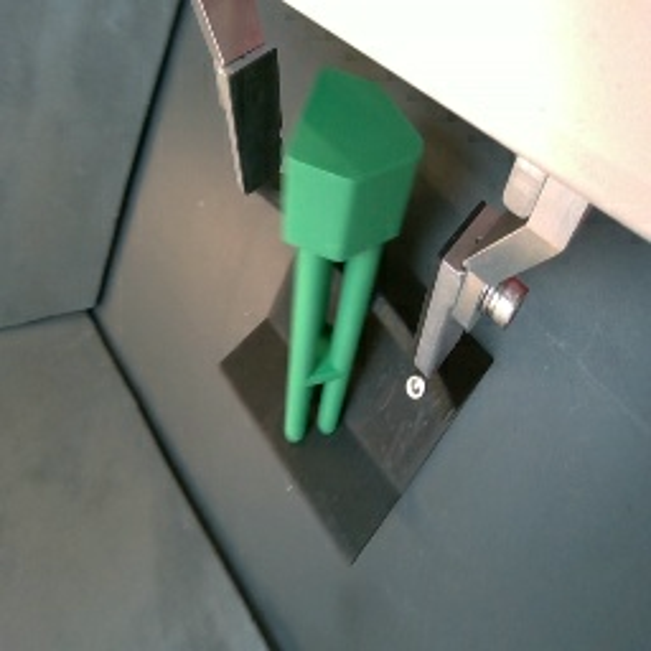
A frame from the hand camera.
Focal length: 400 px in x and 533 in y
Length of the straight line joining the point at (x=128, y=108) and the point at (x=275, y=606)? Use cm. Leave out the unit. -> 31.3
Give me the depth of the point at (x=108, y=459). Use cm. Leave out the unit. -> 34.2
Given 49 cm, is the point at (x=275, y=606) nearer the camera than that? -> yes
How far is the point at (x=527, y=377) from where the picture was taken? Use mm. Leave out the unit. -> 191
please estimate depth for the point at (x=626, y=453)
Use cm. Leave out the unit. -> 17.2
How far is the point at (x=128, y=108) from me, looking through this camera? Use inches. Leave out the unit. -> 12.4
